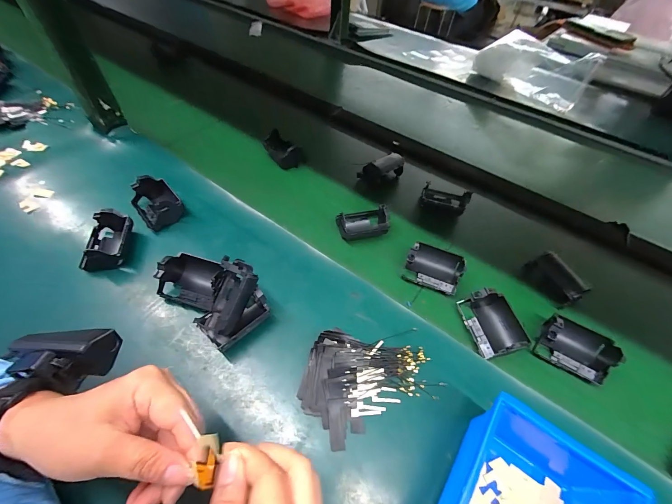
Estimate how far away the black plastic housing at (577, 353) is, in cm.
33.2
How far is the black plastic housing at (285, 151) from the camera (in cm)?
52.6
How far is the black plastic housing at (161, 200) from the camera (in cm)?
41.2
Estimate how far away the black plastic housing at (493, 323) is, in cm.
34.3
